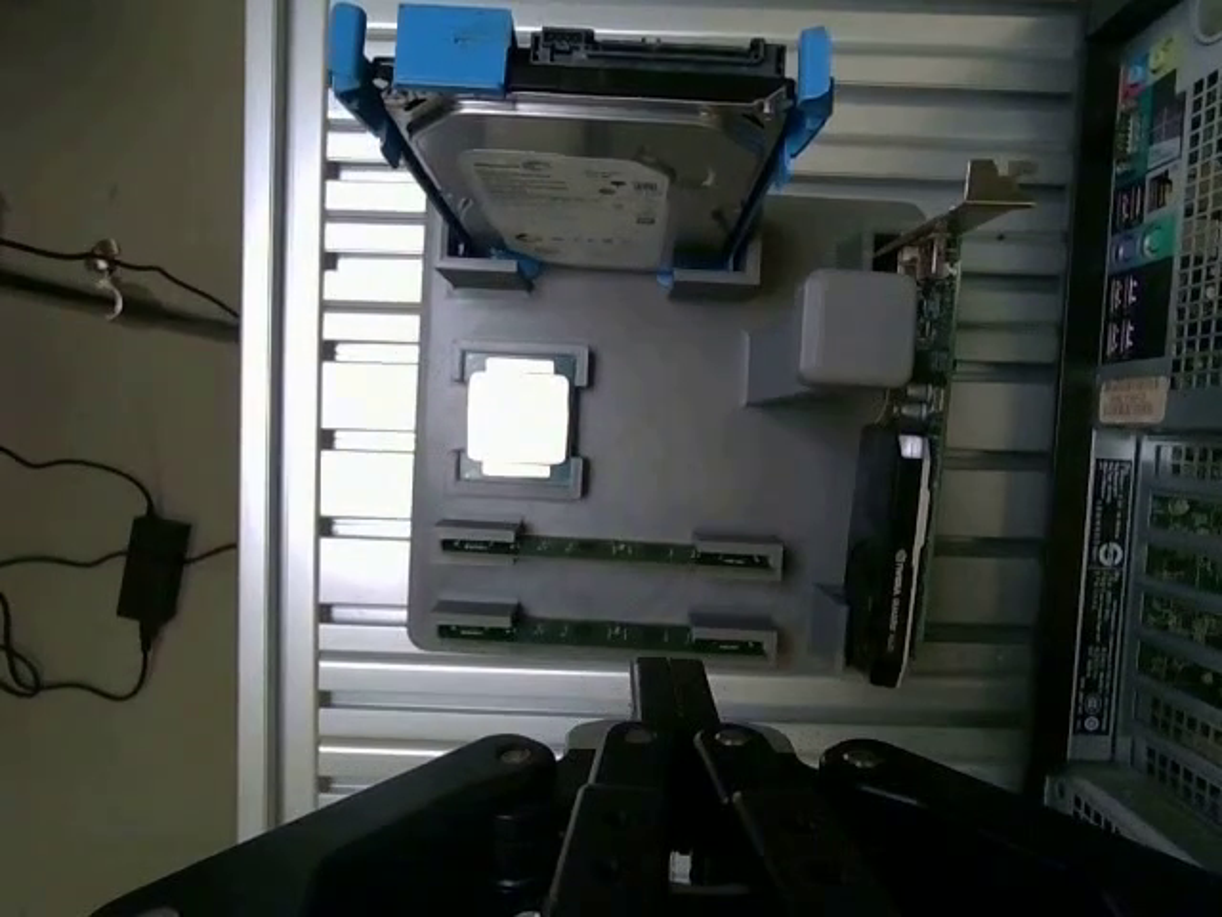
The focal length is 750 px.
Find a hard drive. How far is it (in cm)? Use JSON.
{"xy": [575, 148], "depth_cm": 20.0}
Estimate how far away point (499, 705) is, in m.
0.342
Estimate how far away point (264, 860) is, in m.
0.079
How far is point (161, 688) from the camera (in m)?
1.210
